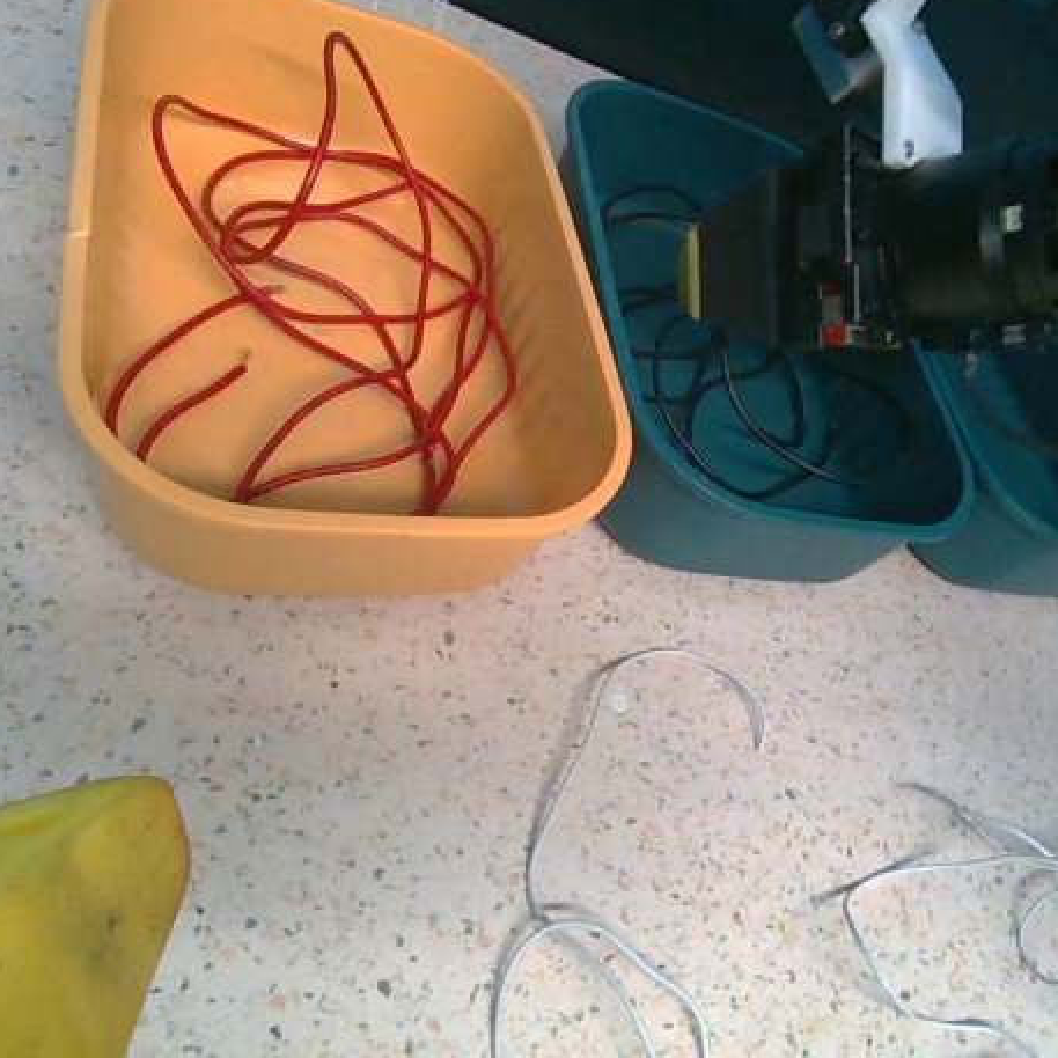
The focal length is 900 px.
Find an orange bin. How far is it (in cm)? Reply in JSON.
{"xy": [218, 38], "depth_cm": 34.4}
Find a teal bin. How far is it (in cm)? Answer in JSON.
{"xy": [867, 415], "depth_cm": 42.5}
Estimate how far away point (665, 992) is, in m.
0.268
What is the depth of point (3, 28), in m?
0.358
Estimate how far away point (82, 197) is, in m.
0.248
